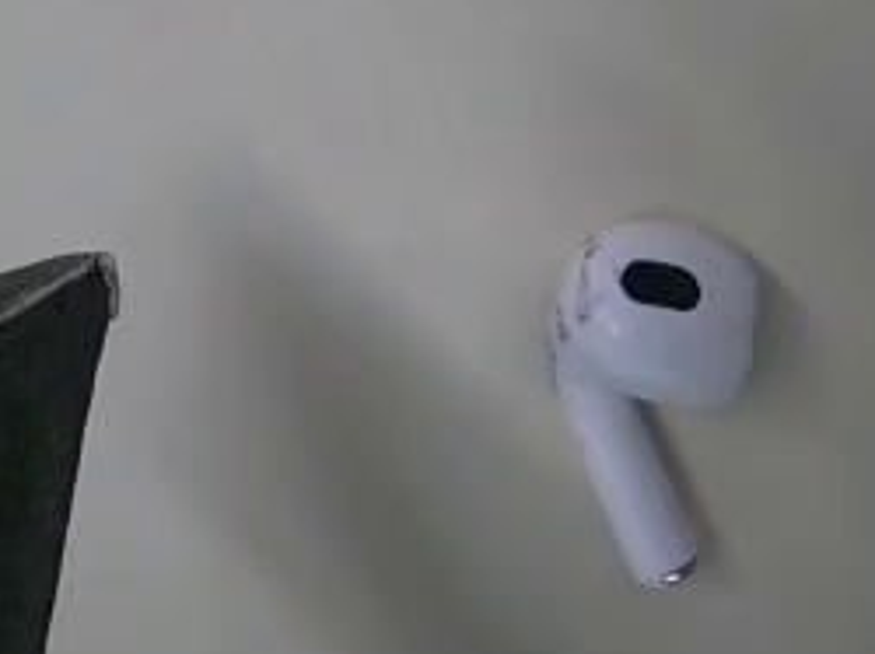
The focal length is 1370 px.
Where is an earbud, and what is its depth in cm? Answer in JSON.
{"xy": [656, 313], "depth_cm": 11.0}
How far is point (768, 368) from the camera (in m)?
0.114
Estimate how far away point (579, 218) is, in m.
0.117
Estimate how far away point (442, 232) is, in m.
0.118
